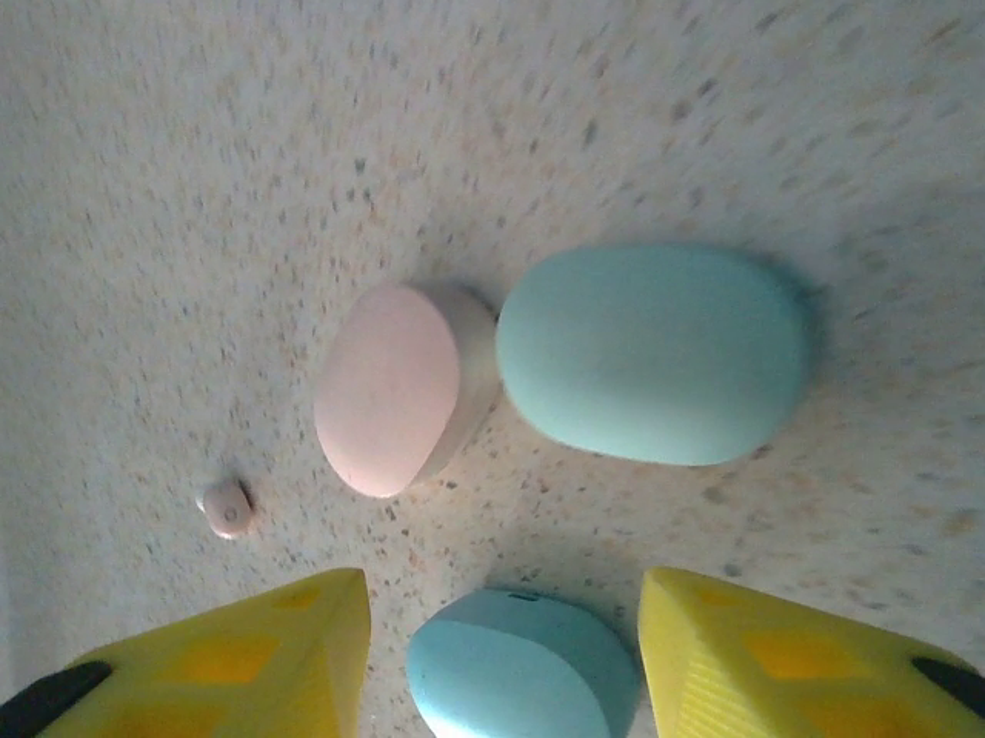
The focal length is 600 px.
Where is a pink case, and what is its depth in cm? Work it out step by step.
Position in the image: (397, 389)
Opposite edges: (401, 284), (410, 485)
Apparent span = √((410 - 401)² + (485 - 284)²) = 201 px
Actual span ≈ 4.9 cm
Distance from the camera = focal length × actual span / apparent span = 600 × 4.9 / 201 = 14.6 cm
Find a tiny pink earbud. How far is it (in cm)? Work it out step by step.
Position in the image: (228, 509)
Opposite edges: (215, 483), (242, 532)
Apparent span = √((242 - 215)² + (532 - 483)²) = 56 px
Actual span ≈ 2.1 cm
Distance from the camera = focal length × actual span / apparent span = 600 × 2.1 / 56 = 22.5 cm
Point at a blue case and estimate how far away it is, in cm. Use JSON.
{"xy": [524, 666], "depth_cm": 13.8}
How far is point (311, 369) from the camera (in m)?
0.200
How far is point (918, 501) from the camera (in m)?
0.111
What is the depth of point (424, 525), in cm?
18.3
